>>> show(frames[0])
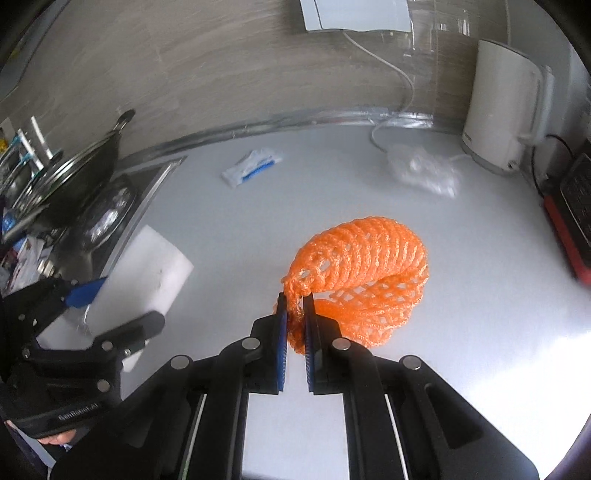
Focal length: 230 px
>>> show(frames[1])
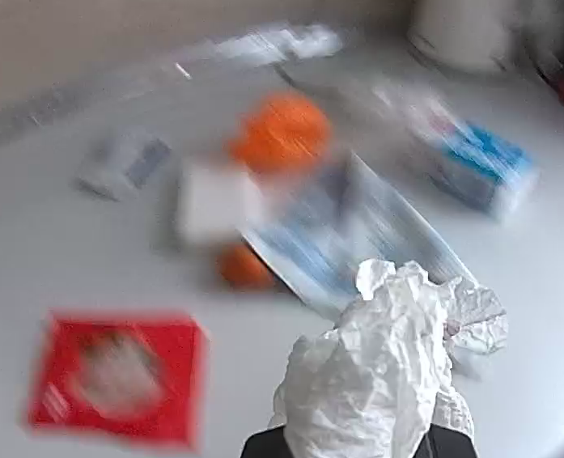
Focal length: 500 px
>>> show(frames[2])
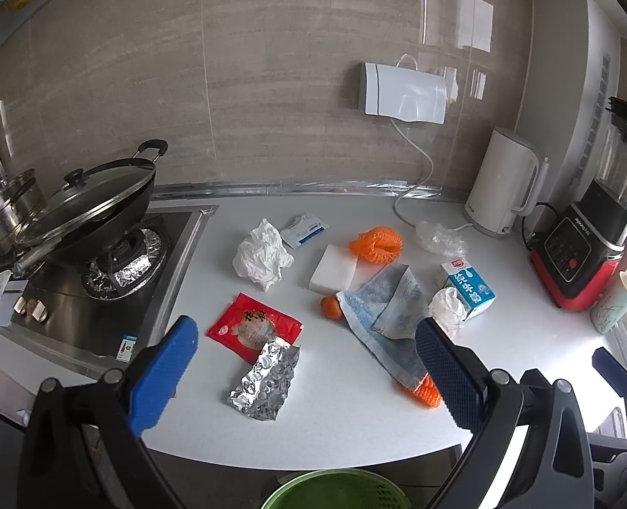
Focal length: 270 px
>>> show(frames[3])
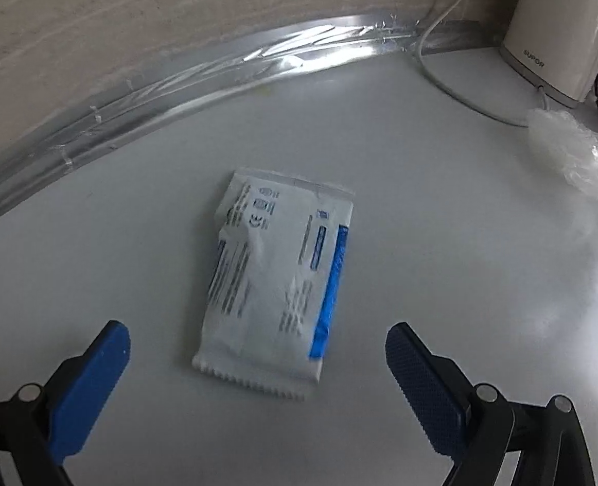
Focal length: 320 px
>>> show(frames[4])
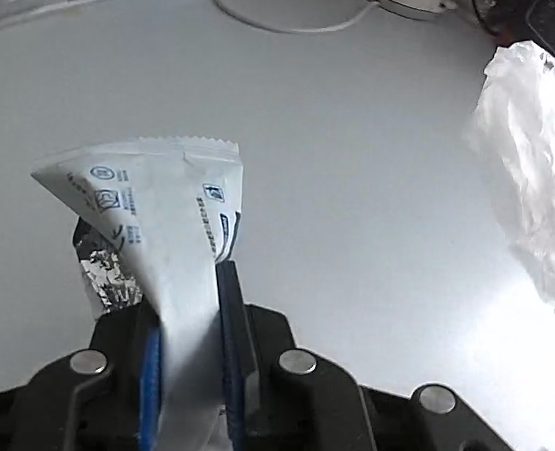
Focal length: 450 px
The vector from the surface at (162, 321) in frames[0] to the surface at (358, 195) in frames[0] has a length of 27 centimetres.
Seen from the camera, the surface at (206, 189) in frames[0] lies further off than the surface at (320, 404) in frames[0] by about 22 centimetres.
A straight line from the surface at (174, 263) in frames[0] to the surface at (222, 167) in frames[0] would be 33 centimetres long.
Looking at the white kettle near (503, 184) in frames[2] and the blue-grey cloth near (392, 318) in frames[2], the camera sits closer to the blue-grey cloth.
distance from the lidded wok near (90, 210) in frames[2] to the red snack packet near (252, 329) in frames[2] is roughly 29 centimetres
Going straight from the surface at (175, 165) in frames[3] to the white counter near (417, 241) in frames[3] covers 15 centimetres.
